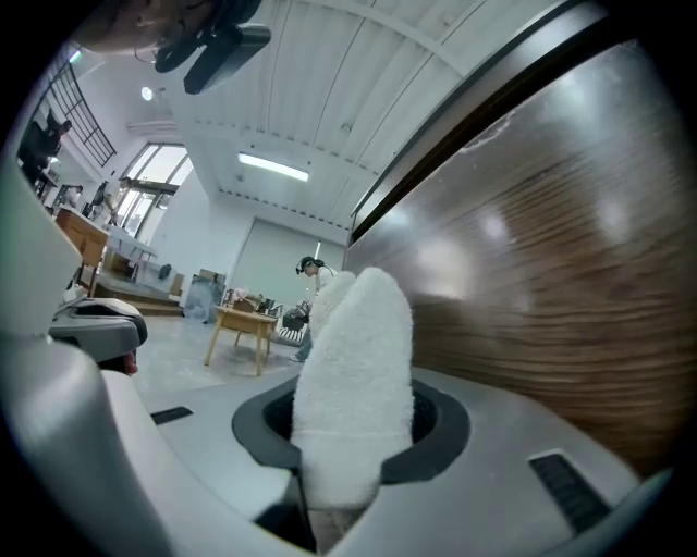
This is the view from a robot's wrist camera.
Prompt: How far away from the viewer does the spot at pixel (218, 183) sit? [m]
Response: 3.0 metres.

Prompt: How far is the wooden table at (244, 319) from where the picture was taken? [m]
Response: I'd estimate 1.2 metres.

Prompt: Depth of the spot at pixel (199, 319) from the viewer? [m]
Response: It's roughly 2.4 metres from the lens.

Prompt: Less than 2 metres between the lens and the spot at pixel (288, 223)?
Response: Nope.

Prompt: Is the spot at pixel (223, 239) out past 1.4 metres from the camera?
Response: Yep.

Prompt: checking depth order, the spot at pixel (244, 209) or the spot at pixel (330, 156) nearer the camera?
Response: The spot at pixel (330, 156) is the nearer one.

